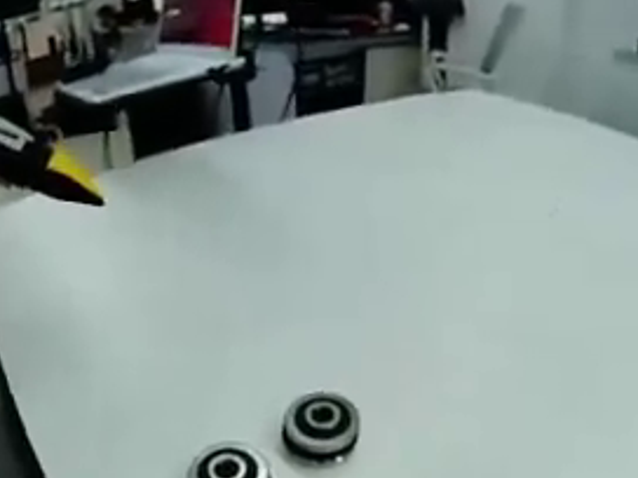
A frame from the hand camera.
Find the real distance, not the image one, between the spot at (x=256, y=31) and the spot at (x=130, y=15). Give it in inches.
110.1
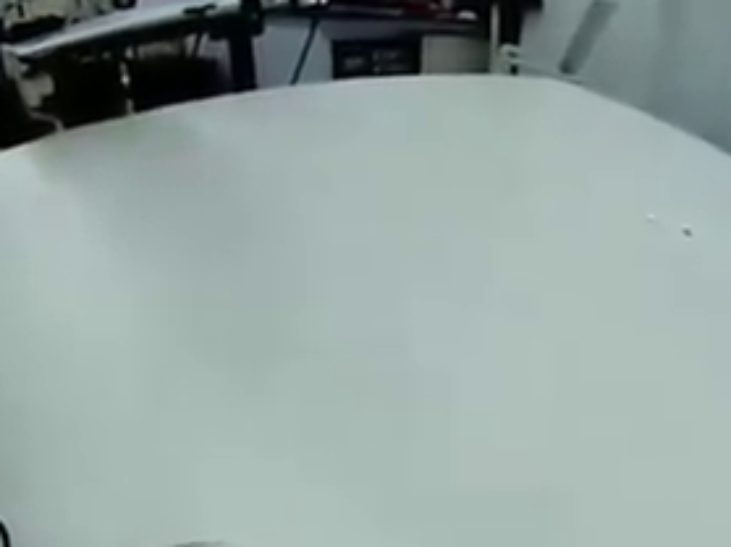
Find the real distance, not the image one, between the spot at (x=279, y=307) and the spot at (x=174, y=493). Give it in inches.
4.3
